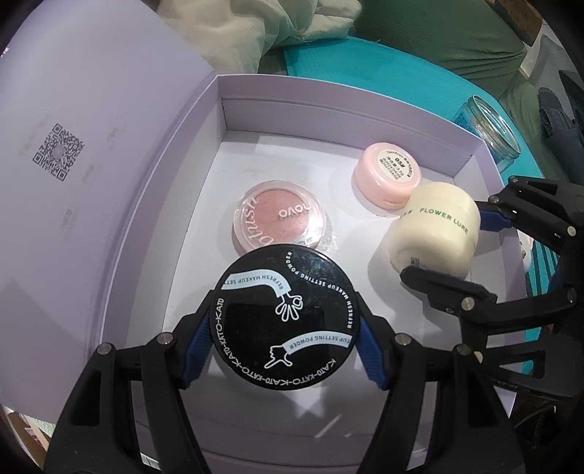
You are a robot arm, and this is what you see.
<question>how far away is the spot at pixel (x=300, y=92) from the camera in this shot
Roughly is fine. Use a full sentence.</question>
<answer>The z-distance from the camera to the spot at pixel (x=300, y=92) is 141 mm.</answer>
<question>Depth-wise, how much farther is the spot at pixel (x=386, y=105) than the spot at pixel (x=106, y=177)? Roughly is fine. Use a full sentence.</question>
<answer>The range offset of the spot at pixel (x=386, y=105) beyond the spot at pixel (x=106, y=177) is 61 mm.</answer>
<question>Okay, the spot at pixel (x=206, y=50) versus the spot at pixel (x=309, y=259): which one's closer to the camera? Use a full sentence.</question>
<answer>Checking the spot at pixel (x=206, y=50) against the spot at pixel (x=309, y=259), the one with less depth is the spot at pixel (x=309, y=259).</answer>
